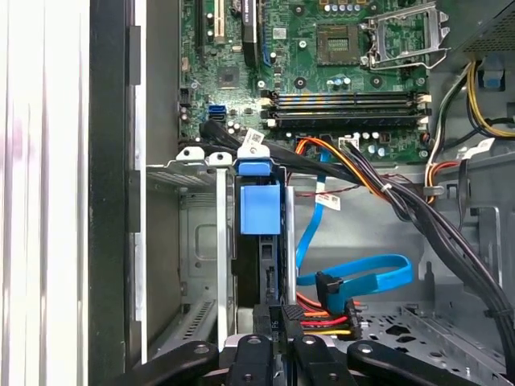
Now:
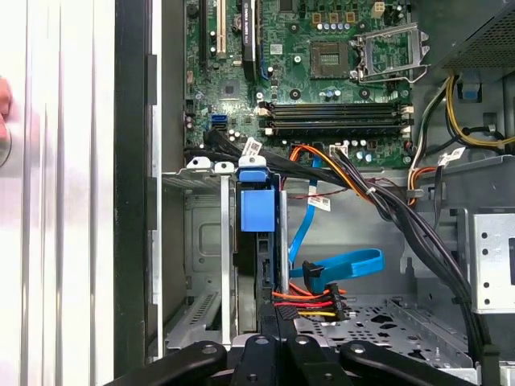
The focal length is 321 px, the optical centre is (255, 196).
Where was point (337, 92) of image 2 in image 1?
[346, 80]
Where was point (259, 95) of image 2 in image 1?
[261, 83]
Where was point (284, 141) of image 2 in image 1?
[288, 134]
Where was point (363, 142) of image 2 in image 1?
[375, 135]
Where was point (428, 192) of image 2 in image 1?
[447, 190]
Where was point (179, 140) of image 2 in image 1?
[172, 132]
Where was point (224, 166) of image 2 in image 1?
[220, 157]
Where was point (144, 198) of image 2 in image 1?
[125, 194]
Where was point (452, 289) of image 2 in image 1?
[484, 300]
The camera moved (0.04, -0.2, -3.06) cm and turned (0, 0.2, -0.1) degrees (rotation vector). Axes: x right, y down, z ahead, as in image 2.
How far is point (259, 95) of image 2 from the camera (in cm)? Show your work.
In image 1: (261, 83)
Lens distortion: small
Corrected for the turn = (261, 83) rotated by (0, -0.2, 0.1) degrees = (260, 83)
Parallax in y = 83 - 95 = -12 px
Pixels from centre = 83 - 196 = -113 px
Depth = (focal length * move down - pixels from centre * move ahead) / parallax = (321 * (-0.2) - (-113) * (-3.06)) / (-12) = (-64.2 - 345.78) / (-12) = -409.98 / (-12) = 34.2 cm
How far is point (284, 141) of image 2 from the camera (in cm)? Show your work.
In image 1: (288, 134)
Lens distortion: small
Corrected for the turn = (288, 134) rotated by (0, -0.2, 0.1) degrees = (287, 134)
Parallax in y = 134 - 141 = -7 px, too small to triangulate
Estimated depth ~ 33.3 cm
